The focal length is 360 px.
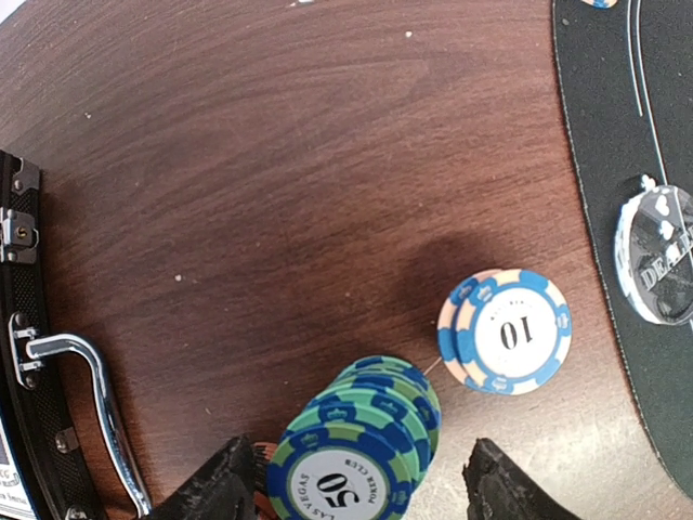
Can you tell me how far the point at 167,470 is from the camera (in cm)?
13.4

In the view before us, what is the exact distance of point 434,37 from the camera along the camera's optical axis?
137 mm

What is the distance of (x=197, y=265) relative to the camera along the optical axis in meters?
0.137

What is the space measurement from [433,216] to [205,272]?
92 millimetres

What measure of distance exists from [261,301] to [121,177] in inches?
3.63

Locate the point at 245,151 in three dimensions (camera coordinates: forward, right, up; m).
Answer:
(0.139, -0.045, 0.049)

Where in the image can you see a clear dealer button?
(661,255)

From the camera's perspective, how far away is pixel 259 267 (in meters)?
0.136

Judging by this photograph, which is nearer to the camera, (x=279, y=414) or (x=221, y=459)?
(x=221, y=459)

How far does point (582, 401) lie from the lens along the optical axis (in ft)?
0.408

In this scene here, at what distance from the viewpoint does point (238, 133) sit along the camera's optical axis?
139 millimetres

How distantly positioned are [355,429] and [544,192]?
0.112 meters

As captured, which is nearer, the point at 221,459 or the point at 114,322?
the point at 221,459

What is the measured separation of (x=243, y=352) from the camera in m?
0.134

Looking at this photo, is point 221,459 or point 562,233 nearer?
point 221,459

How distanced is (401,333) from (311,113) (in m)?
0.093

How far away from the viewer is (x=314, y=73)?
0.456 ft

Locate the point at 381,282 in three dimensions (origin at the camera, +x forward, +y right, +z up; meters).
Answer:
(0.132, 0.009, -0.004)
